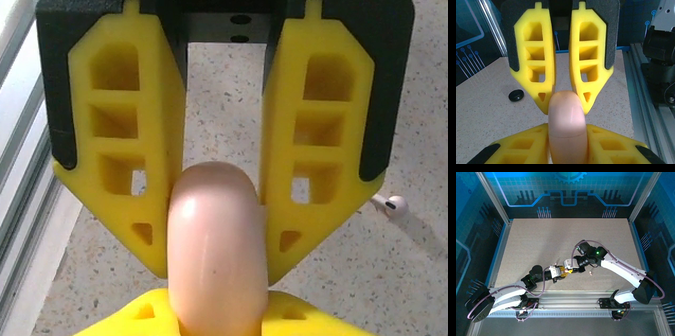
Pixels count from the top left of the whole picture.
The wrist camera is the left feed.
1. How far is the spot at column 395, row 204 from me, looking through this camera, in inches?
11.7 in
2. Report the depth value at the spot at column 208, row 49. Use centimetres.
31.5 cm
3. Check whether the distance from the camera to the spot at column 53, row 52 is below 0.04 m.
Nope
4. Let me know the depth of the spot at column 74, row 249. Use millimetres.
265 mm
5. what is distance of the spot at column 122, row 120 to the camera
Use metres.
0.093 m
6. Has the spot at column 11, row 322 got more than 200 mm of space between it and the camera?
Yep
